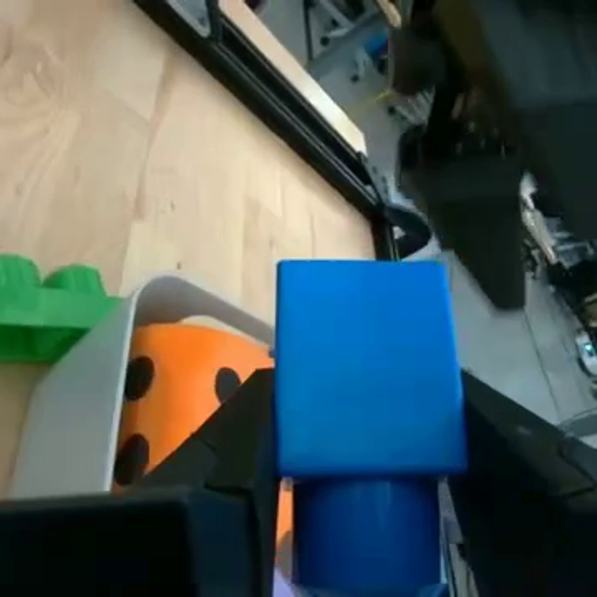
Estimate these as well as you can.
What's the small blue brick at pixel (368, 390)'s width?
A: 3.2 cm B: 5.1 cm
Answer:
A
